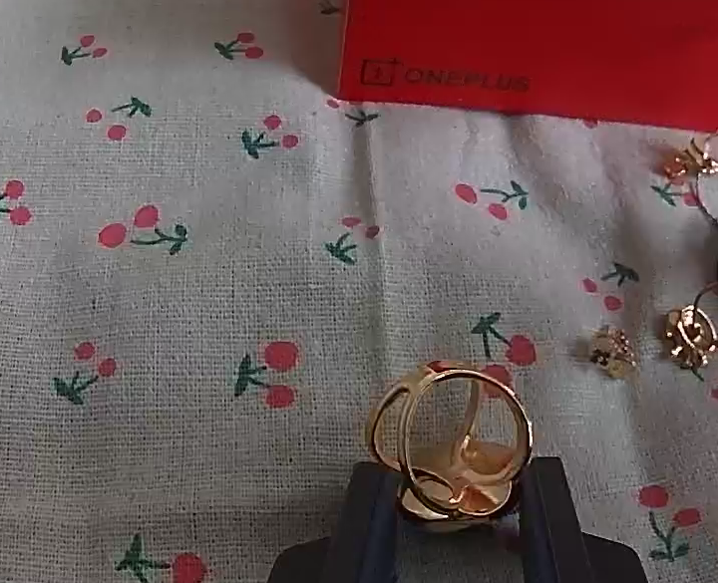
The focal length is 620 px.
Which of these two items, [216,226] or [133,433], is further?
[216,226]

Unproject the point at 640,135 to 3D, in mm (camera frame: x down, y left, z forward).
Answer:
(-41, -73, 180)

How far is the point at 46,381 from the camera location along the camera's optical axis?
130 mm

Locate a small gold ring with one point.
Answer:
(704, 325)

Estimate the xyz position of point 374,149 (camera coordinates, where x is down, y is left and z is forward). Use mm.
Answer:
(-32, -3, 166)

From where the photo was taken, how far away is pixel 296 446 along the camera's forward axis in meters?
0.127

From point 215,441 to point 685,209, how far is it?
12.2 centimetres

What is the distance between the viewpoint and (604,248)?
0.160 meters

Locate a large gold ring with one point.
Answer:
(451, 446)

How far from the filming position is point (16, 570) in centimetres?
11.0

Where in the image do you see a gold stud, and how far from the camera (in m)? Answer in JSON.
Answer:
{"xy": [610, 352], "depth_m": 0.144}

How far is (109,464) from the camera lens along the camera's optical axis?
12.3 centimetres

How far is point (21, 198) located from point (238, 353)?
0.203 ft

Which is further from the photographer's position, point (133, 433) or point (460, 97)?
point (460, 97)

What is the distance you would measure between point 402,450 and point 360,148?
0.073 meters

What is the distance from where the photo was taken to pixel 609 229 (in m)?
0.162

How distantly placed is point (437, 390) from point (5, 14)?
5.94 inches

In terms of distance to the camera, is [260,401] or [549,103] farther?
[549,103]

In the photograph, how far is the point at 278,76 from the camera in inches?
6.75

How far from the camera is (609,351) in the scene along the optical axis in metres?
0.145
